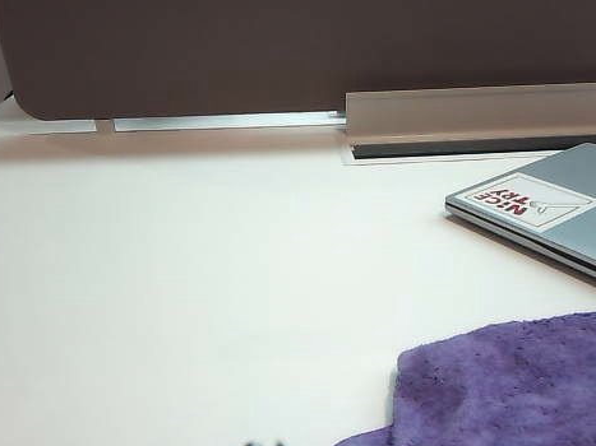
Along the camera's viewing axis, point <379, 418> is 0.31 meters out.
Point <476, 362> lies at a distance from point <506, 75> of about 0.56 meters.
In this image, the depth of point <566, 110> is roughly 0.75 meters.
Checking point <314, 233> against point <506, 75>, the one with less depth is point <314, 233>.
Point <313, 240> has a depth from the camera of 0.50 meters.
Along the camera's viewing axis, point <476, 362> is 0.30 meters out.
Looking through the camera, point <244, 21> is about 0.72 meters away.
